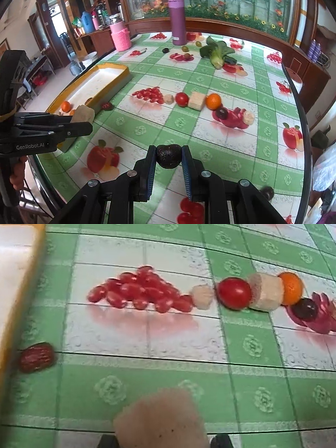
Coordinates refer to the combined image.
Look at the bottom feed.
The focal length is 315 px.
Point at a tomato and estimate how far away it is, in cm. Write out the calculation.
Position in the image: (233, 293)
Endpoints: (226, 278), (242, 309)
Size in the image = √((242 − 226)² + (309 − 278)²) = 35 px
Physical size ≈ 3.2 cm
Depth = focal length × physical size ÷ size in the image = 315 × 3.2 ÷ 35 = 28.8 cm
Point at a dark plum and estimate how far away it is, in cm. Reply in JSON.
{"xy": [307, 309], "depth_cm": 29.8}
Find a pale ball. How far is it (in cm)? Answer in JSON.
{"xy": [202, 296], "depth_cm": 27.3}
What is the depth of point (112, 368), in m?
0.233
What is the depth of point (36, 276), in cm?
23.6
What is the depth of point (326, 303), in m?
0.339
